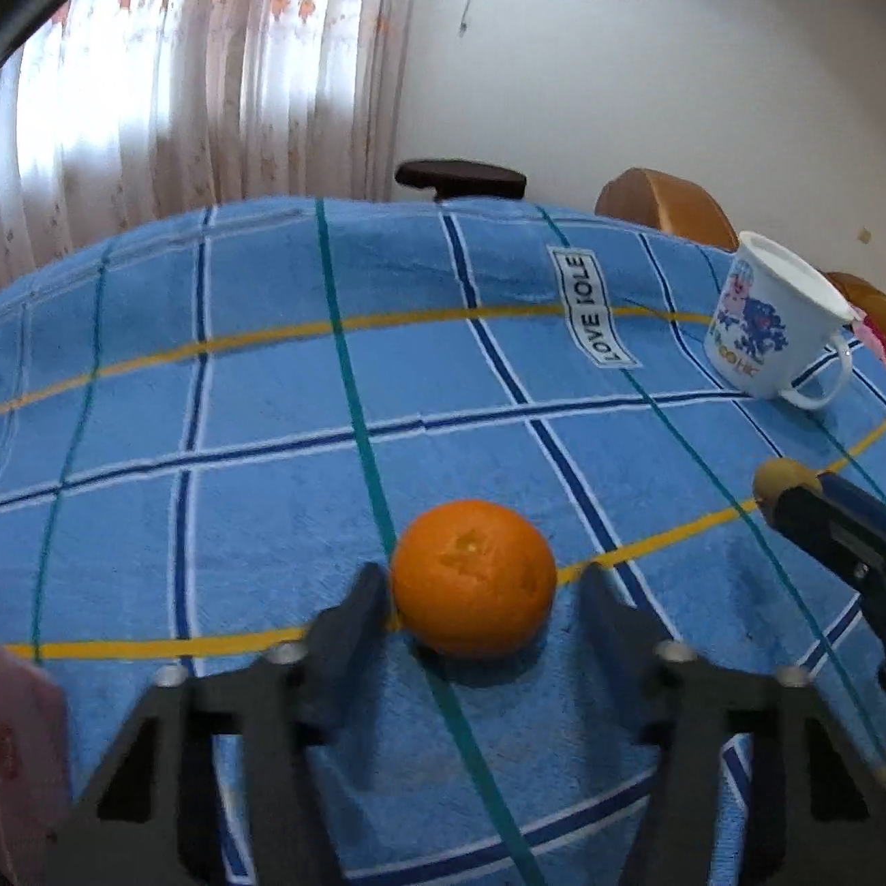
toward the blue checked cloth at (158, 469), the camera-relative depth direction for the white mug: closer
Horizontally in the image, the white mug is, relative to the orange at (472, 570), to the right.
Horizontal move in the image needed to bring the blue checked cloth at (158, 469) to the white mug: right.
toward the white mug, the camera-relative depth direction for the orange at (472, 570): farther
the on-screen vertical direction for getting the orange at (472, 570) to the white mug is up
